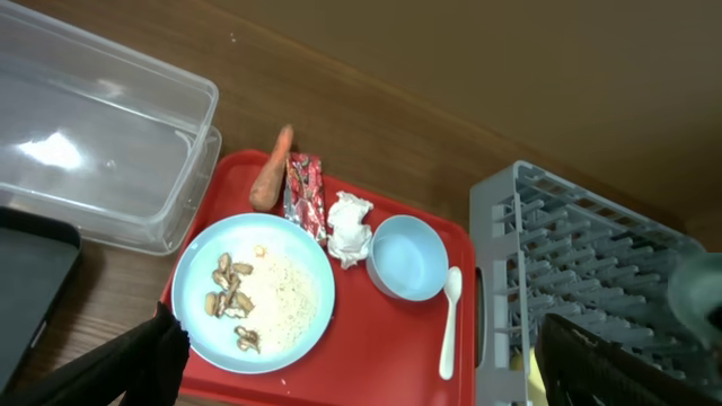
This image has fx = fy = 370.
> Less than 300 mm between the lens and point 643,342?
no
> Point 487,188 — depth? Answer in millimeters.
606
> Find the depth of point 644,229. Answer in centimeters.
68.8
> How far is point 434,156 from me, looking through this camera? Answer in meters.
0.654
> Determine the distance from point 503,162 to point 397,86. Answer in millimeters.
258
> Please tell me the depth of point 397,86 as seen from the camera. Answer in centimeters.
68.9
